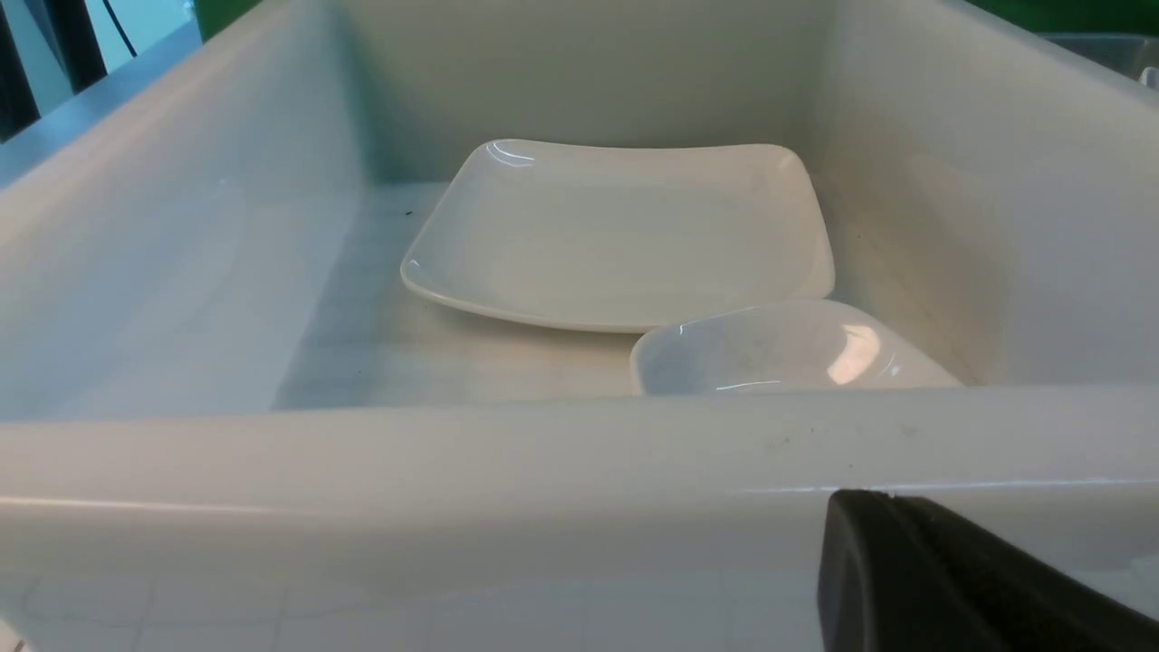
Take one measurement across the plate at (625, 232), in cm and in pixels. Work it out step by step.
Real size ~ 23.7 cm
Edge pixels: (419, 232), (828, 241)
Apparent size = sqrt((828 - 419)**2 + (241 - 232)**2) = 409 px
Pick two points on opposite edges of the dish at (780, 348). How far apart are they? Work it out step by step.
Real size ~ 11.7 cm
Edge pixels: (633, 351), (909, 342)
Apparent size = sqrt((909 - 633)**2 + (351 - 342)**2) = 276 px
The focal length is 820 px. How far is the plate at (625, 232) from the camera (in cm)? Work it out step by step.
Distance = focal length * real size / apparent size = 820 * 23.7 / 409 = 47.5 cm
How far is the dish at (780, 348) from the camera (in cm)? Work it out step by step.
Distance = focal length * real size / apparent size = 820 * 11.7 / 276 = 34.8 cm
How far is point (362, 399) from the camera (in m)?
0.369
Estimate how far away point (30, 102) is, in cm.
72.4
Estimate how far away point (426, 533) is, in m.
0.146
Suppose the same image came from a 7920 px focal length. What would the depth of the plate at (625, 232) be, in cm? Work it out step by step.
Distance = focal length * real size / apparent size = 7920 * 23.7 / 409 = 458.9 cm
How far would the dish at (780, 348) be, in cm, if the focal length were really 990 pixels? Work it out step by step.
Distance = focal length * real size / apparent size = 990 * 11.7 / 276 = 42.0 cm
